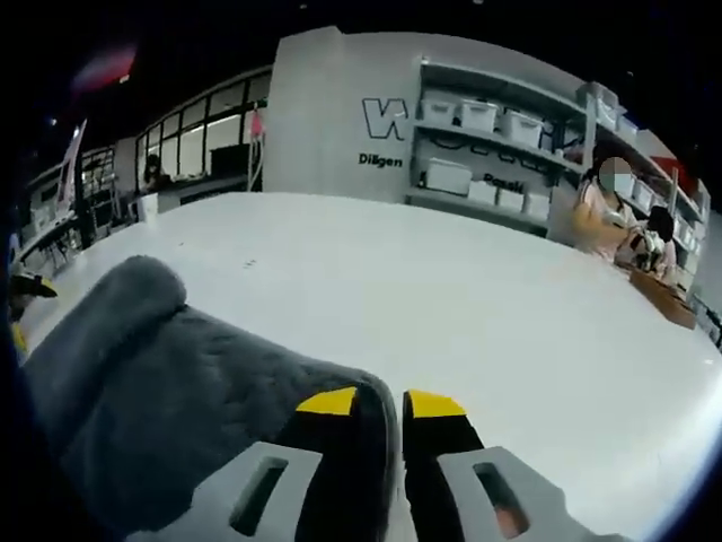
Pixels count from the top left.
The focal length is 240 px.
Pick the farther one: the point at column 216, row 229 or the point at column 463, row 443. the point at column 216, row 229
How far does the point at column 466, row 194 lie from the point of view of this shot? around 1.87m
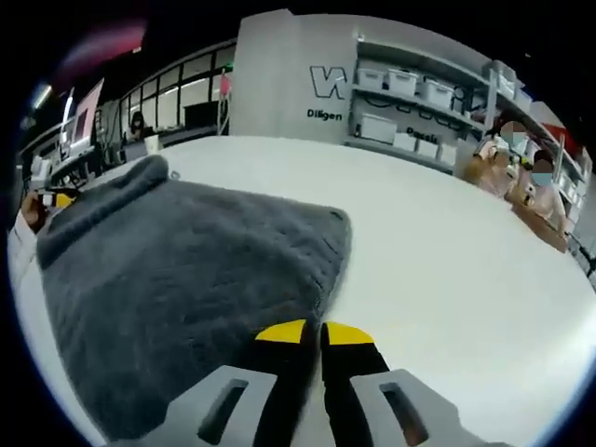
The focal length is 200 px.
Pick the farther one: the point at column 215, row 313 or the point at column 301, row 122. the point at column 301, row 122
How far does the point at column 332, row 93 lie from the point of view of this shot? around 2.05m
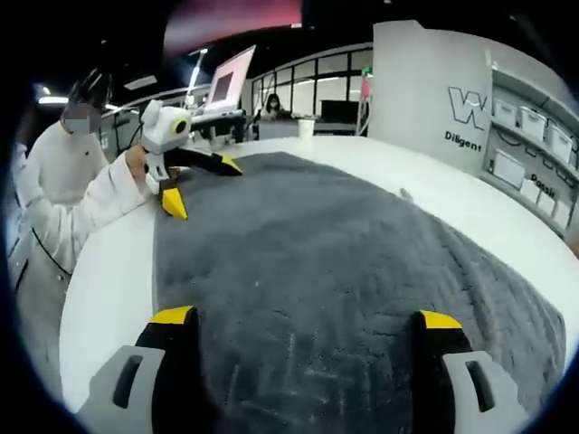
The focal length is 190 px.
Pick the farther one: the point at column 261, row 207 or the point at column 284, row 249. the point at column 261, row 207
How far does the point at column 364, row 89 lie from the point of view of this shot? around 2.04m
